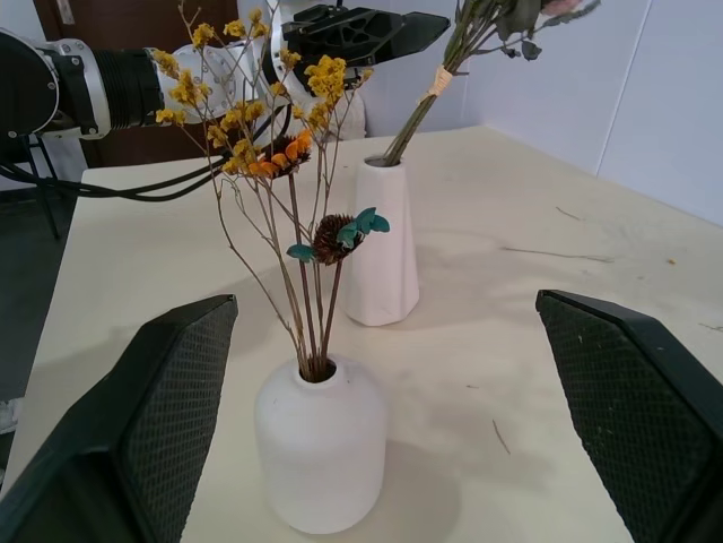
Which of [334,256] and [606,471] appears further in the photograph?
[334,256]

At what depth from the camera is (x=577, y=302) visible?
0.088 meters

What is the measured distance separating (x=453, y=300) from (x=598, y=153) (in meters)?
0.516

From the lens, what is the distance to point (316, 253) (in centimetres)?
21.1

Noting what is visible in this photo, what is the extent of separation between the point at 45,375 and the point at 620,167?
83.9 cm

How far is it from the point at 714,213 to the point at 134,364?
2.581ft

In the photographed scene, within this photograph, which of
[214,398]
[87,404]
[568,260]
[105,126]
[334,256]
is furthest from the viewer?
[568,260]

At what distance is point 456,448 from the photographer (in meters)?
0.307

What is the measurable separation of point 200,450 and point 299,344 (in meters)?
0.146

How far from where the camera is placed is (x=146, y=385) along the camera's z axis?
6.3 cm

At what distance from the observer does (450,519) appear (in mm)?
264

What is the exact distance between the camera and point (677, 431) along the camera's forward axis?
0.061 meters

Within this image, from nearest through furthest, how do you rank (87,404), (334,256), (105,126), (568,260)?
(87,404) → (334,256) → (105,126) → (568,260)

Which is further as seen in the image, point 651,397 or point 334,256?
point 334,256

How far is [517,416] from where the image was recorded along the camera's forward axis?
33.3cm

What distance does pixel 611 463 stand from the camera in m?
0.075

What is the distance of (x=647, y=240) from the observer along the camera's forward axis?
57.2 cm

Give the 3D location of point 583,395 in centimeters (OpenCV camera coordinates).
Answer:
(4.4, 2.4, 8.4)

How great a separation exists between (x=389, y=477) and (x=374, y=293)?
0.151 meters

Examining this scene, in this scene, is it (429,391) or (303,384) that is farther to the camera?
(429,391)

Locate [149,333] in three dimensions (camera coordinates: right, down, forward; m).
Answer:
(-0.035, 0.011, 0.075)

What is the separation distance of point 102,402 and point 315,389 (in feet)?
0.529

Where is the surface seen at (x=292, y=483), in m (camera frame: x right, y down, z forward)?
(-0.032, 0.108, 0.224)
